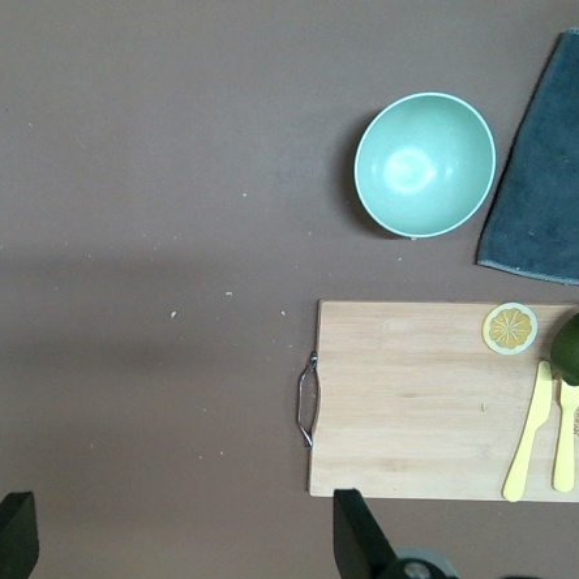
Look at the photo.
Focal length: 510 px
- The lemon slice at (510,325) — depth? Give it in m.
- 0.547 m
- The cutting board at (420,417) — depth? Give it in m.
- 0.576 m
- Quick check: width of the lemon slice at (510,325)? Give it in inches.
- 2.3 in
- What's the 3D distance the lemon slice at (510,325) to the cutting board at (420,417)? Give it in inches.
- 5.5 in
